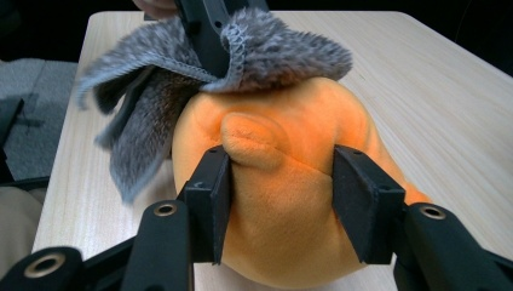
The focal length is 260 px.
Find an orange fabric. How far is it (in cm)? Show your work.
Location: (278, 129)
Endpoints: (230, 95), (354, 270)
Size in the image = sqrt((354 - 230)^2 + (270 - 95)^2) = 214 px
Actual size ≈ 8.0 cm
Distance = focal length * actual size / size in the image = 260 * 8.0 / 214 = 9.7 cm
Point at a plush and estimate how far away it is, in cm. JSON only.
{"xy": [276, 112], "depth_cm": 9.5}
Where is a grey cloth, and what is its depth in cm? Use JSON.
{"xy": [282, 66], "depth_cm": 9.9}
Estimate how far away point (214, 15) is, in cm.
9.7
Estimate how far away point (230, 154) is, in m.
0.088
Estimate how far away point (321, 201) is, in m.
0.092
